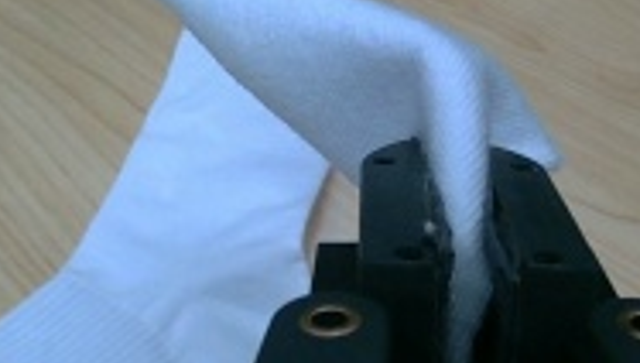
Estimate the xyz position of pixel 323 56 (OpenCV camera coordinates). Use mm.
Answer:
(1, -22, 129)

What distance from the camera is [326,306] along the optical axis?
2.93 inches

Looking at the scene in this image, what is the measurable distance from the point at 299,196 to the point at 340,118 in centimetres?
14.2

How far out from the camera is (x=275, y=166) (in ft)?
0.973

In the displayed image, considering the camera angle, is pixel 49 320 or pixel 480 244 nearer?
pixel 480 244

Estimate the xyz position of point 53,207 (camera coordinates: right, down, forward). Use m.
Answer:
(-0.100, 0.010, 0.292)

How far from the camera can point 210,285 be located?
25.9 centimetres

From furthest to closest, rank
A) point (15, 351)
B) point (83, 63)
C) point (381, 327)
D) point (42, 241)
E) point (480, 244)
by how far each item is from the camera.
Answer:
1. point (83, 63)
2. point (42, 241)
3. point (15, 351)
4. point (480, 244)
5. point (381, 327)

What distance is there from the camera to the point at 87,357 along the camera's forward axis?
249 millimetres

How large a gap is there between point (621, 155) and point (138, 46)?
0.722ft

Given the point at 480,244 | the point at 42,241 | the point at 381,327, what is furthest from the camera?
the point at 42,241

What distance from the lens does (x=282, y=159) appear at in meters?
0.301

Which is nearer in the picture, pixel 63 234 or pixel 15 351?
pixel 15 351

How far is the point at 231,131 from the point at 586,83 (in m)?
0.161

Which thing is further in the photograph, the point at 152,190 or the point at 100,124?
the point at 100,124

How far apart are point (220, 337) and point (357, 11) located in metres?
0.152

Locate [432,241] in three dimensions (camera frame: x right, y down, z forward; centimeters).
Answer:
(1.3, 0.7, 8.4)

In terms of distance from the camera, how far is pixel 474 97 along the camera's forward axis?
0.109m

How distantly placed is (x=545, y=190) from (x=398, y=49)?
0.037 metres

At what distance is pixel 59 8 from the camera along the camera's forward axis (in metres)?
0.368

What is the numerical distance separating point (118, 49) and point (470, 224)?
0.934ft

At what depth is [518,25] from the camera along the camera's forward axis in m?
0.356

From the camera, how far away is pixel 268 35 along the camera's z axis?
13.3cm
